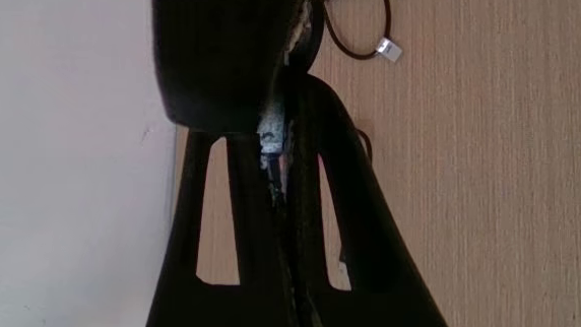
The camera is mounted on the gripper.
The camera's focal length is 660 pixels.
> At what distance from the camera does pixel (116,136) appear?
approx. 54.6 centimeters
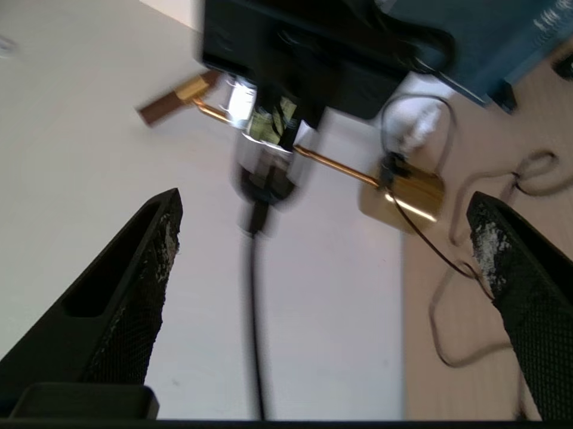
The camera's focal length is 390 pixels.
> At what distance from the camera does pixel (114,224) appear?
approx. 54.5 centimeters
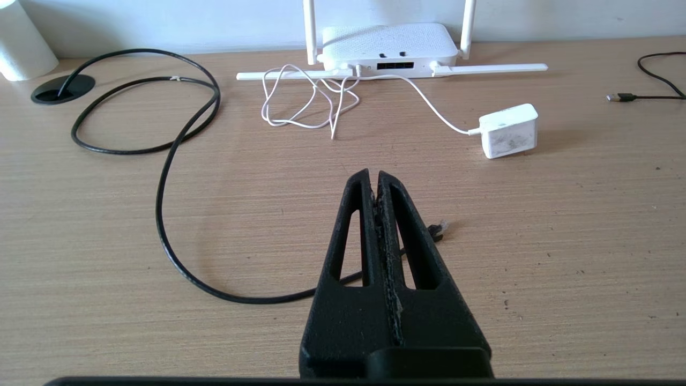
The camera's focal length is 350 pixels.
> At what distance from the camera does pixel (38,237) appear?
approx. 34.8 centimeters
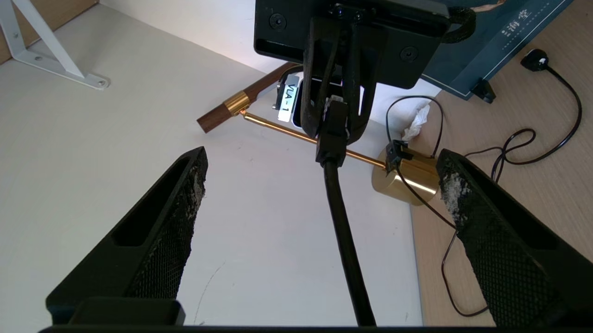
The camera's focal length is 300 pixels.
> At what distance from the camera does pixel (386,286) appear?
approx. 56.3 centimeters
